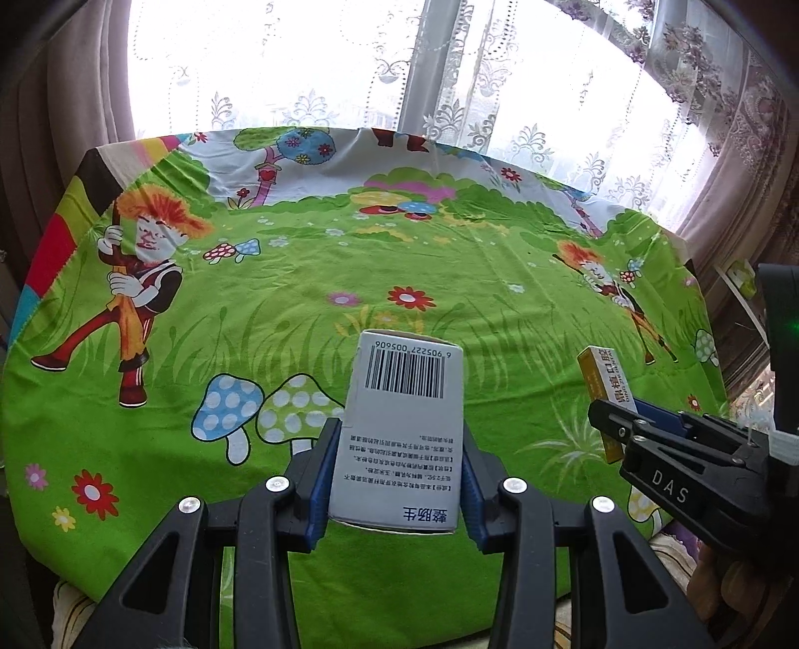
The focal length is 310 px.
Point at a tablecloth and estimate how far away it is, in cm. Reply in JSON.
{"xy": [449, 260], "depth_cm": 32.2}
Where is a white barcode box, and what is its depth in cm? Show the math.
Position in the image: (402, 434)
Endpoints: (342, 424), (463, 442)
Size in the image = √((463 − 342)² + (442 − 424)²) = 122 px
Real size ≈ 3.9 cm
Distance from the camera = focal length × real size / size in the image = 310 × 3.9 / 122 = 9.9 cm
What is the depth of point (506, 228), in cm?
41.4
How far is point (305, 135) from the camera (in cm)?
41.1
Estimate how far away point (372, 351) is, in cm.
10.7
